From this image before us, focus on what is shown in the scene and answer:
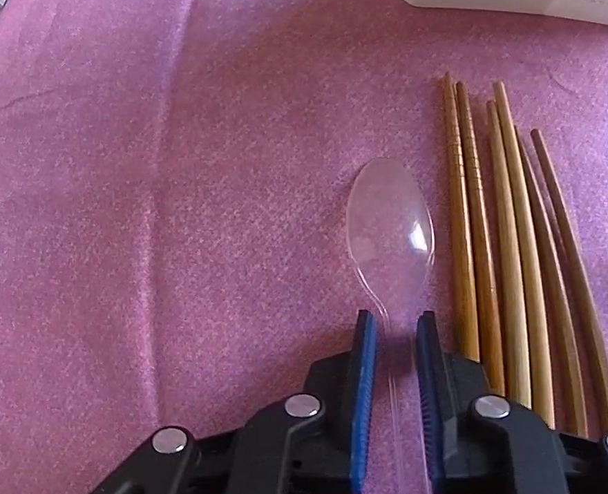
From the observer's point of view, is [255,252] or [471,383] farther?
[255,252]

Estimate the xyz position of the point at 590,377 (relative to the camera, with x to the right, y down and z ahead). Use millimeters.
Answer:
(94, 47, 115)

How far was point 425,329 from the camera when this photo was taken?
107 millimetres

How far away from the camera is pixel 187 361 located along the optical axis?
0.134 m

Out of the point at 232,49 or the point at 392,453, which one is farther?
the point at 232,49

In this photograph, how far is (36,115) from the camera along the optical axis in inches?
6.50

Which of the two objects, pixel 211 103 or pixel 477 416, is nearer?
pixel 477 416

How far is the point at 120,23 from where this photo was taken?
0.170 meters

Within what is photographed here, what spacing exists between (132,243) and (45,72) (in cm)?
11.2

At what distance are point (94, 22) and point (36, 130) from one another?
60 mm

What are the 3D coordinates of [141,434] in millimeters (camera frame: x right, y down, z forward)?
(-59, 64, 131)

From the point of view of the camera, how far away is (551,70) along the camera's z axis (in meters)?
0.140

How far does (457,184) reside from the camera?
0.133 m

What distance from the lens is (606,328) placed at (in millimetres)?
118

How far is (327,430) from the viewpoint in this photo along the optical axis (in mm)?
79

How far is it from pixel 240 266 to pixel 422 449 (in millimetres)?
83

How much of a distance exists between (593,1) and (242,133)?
0.516 ft

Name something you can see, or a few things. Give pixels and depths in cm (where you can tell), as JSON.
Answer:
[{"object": "clear plastic spoon", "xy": [392, 226]}, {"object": "purple tablecloth", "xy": [157, 115], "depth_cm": 15.5}]
